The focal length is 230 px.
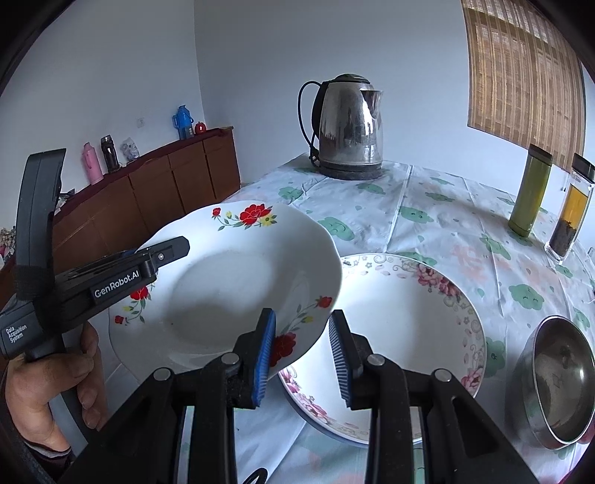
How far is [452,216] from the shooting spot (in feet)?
1.125

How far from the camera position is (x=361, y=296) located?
21.4 centimetres

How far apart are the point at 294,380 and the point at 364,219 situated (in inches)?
10.71

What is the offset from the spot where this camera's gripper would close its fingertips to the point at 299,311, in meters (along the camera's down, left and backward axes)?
(-0.004, 0.001, -0.004)

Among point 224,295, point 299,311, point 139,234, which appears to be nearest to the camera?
point 299,311

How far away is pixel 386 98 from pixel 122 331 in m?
1.814

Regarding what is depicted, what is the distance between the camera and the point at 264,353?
3.38 inches

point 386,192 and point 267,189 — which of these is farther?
point 267,189

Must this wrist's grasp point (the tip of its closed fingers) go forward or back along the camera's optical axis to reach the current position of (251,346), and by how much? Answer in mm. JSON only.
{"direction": "back", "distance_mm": 45}

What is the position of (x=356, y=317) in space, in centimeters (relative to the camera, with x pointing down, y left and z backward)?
(5.6, -5.2, -20.0)

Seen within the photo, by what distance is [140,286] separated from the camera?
103 millimetres

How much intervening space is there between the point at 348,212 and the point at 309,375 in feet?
0.900

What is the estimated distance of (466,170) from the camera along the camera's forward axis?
1271 millimetres

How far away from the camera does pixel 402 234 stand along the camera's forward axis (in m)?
0.308

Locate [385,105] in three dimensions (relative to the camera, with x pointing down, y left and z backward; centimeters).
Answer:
(-109.4, -61.7, -130.9)

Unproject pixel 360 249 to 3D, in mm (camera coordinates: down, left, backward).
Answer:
(-9, -76, -284)

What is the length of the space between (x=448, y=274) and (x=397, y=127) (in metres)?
1.580

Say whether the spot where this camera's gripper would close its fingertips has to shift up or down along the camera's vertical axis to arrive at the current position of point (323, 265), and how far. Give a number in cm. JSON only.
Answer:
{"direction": "up", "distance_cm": 3.1}

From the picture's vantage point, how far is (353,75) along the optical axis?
1.224ft

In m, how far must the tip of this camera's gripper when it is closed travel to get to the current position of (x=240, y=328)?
0.047

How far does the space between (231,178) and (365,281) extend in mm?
2376

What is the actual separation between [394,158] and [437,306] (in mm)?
1676

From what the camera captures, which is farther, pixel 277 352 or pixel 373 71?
pixel 373 71

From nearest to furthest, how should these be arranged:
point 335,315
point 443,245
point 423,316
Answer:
point 335,315, point 423,316, point 443,245

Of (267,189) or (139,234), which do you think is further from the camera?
(139,234)

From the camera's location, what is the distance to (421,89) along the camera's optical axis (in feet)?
3.605

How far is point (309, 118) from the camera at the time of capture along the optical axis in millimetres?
1655
